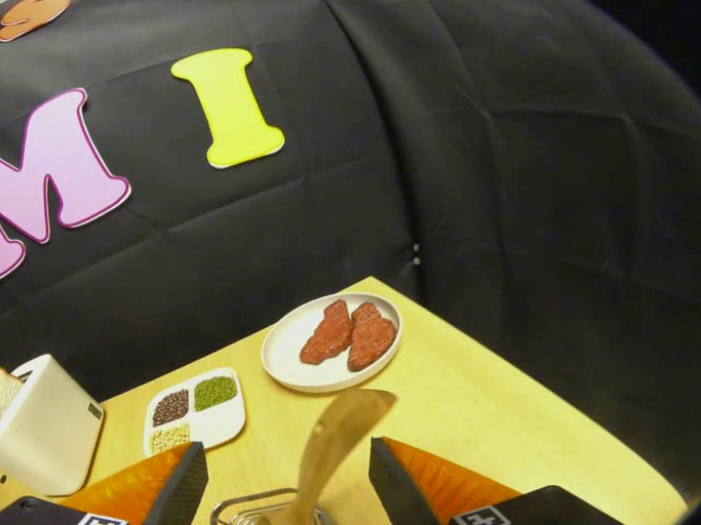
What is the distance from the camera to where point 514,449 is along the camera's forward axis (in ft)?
0.73

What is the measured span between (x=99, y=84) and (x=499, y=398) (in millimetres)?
845

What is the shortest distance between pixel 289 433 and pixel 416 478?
0.26 meters

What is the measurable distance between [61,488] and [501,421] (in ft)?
1.80

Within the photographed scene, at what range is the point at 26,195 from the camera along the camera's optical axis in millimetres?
372

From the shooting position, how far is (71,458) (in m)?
0.25

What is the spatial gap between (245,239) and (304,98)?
39.4cm

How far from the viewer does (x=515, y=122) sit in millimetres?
592

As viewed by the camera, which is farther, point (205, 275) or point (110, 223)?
point (205, 275)

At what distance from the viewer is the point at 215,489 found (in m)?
0.24

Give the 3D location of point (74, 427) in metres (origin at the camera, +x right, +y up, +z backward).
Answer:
(-0.390, -0.263, -0.296)

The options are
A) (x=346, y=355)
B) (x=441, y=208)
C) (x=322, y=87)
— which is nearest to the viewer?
(x=346, y=355)

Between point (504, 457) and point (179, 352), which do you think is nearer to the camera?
point (504, 457)

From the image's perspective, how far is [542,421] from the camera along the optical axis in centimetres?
23.7

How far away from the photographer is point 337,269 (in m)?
0.78

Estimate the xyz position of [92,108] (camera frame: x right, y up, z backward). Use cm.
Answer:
(-45.4, 36.4, -42.3)

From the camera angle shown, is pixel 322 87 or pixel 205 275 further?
pixel 322 87

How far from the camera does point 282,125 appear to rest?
2.144ft

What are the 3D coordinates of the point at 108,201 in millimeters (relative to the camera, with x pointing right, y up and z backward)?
(-424, 143, -475)

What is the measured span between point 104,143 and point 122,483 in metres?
0.64

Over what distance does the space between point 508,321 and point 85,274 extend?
97.0cm

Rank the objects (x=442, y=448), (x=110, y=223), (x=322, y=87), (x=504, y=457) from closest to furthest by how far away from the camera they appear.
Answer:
(x=504, y=457) < (x=442, y=448) < (x=110, y=223) < (x=322, y=87)

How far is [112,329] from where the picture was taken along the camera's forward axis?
0.50m
